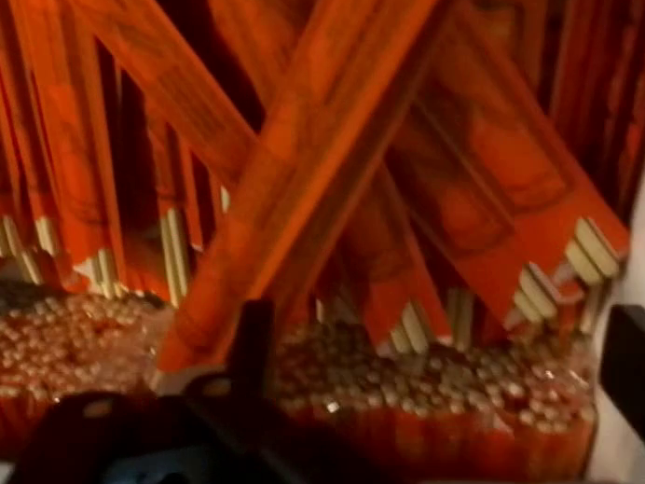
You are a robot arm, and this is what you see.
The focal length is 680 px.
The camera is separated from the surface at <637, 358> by 15 cm.
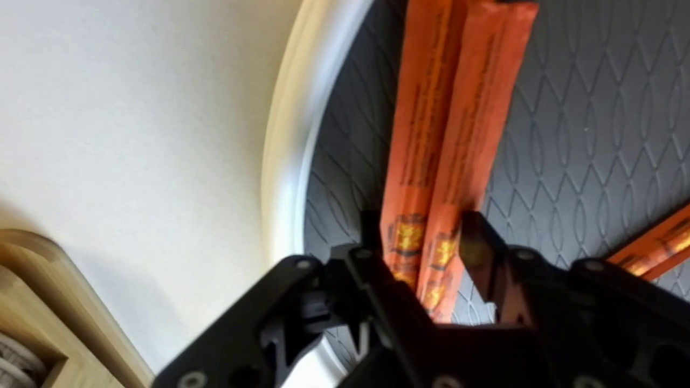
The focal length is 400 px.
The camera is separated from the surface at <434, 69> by 13 cm.
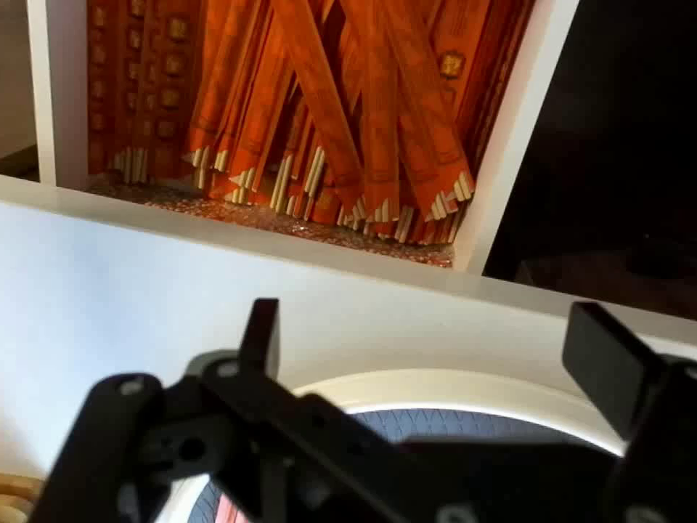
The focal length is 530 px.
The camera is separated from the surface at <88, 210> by 35 cm.
